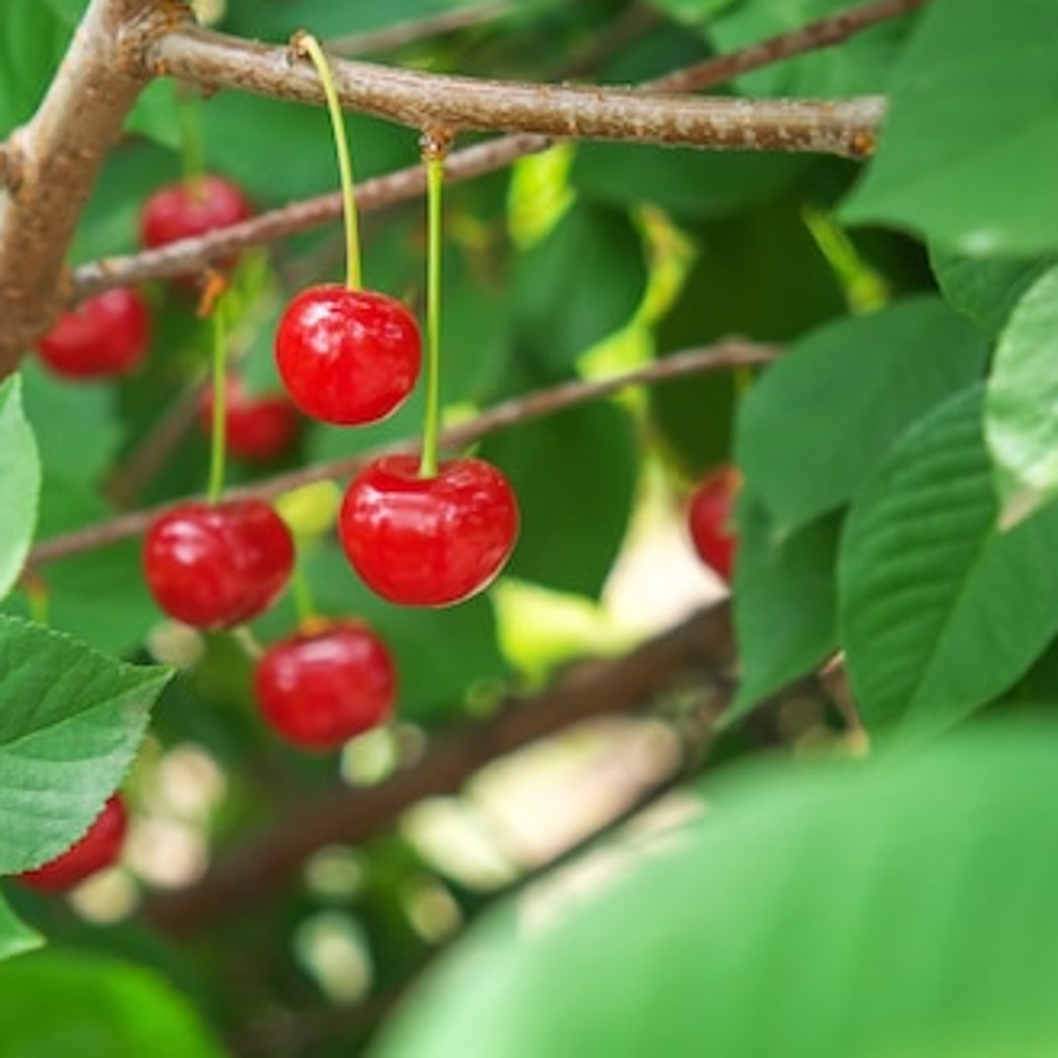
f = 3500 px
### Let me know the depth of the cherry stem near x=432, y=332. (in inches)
15.5

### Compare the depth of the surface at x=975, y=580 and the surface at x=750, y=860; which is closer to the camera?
surface at x=750, y=860

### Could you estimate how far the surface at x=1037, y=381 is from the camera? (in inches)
13.4

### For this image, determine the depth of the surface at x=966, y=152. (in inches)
12.0

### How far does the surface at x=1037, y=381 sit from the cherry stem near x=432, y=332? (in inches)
3.0

